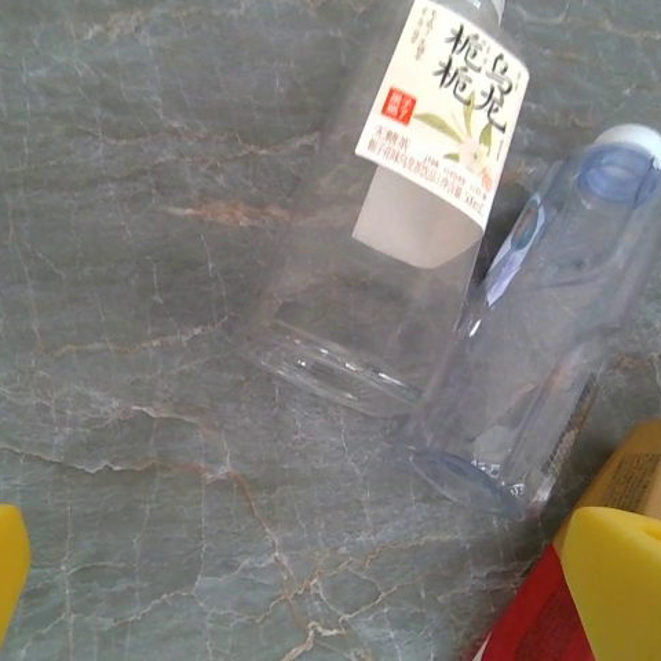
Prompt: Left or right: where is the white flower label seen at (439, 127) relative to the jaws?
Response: Right, judging by the image.

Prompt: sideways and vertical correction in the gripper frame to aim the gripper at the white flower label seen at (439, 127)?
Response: Shift 5.1 cm to the right and 5.4 cm up.

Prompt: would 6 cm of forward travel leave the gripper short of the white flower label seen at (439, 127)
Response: yes

